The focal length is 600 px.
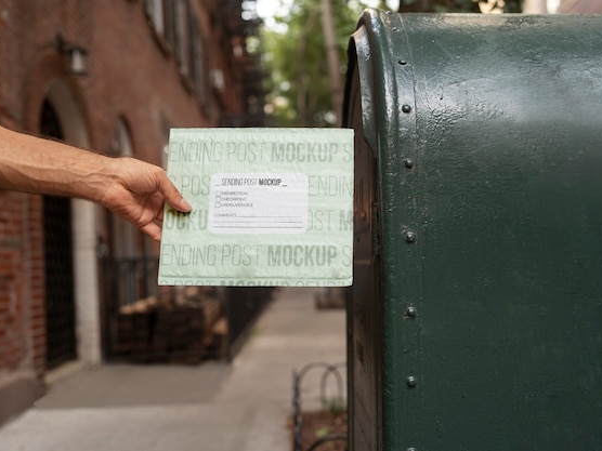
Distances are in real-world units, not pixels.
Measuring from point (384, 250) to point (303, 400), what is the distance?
155 inches

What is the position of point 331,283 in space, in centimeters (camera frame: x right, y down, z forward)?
(8, 15, 158)

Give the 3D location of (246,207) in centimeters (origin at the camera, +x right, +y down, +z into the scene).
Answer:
(-15, -5, 164)

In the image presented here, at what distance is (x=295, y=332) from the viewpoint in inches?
386

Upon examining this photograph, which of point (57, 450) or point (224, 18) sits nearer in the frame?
point (57, 450)

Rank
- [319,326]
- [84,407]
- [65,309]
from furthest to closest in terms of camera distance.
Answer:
[319,326]
[65,309]
[84,407]

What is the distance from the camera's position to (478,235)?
67.2 inches

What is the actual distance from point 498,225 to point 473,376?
43 cm

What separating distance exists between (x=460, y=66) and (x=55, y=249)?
5.84 meters

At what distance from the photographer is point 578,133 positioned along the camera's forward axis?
1734 mm

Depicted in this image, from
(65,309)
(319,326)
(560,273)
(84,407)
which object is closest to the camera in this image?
(560,273)

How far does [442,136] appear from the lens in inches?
68.0

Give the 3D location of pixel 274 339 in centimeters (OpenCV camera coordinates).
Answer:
(-40, 174, 923)

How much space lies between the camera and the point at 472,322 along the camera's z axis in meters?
1.70

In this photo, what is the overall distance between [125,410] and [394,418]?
389 cm

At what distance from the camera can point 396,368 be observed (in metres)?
1.70

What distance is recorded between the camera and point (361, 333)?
2331 millimetres

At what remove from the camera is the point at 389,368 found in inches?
67.0

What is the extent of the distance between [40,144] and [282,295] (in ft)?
56.9

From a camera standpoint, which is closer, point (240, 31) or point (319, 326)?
point (319, 326)

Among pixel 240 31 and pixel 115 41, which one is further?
pixel 240 31

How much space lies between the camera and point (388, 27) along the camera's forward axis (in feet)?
6.30

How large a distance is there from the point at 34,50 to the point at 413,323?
5.12m
